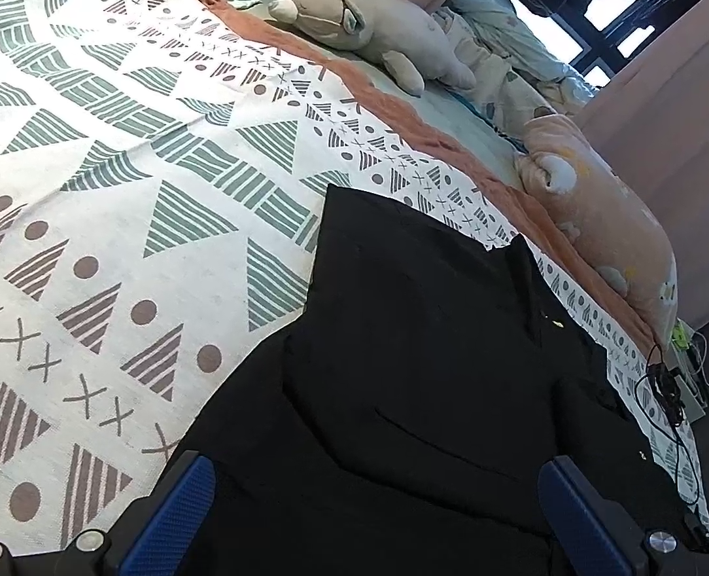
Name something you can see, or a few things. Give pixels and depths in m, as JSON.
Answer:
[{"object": "large black garment", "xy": [428, 371], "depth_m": 0.264}, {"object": "patterned white cover", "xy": [47, 194], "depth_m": 0.200}]

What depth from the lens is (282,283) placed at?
0.274m

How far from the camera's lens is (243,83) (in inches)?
16.29

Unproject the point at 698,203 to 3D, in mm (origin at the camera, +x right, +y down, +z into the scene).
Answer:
(1300, -383, 1123)

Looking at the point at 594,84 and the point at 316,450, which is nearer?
the point at 316,450

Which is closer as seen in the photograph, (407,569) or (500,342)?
(407,569)

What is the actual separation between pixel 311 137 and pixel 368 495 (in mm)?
354

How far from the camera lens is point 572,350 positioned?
0.435 m

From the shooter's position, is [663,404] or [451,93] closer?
[663,404]

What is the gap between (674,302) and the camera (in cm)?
85.7

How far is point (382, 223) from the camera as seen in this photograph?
363 millimetres

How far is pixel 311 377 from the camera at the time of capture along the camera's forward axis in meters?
0.209

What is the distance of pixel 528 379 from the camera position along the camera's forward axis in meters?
0.337

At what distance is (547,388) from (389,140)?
38.2cm

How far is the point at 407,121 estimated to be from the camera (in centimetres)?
65.7

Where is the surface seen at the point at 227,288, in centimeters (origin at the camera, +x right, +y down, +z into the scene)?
(-7.8, -0.1, 24.3)

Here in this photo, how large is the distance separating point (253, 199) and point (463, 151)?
1.839 feet

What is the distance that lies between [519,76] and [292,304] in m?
1.447
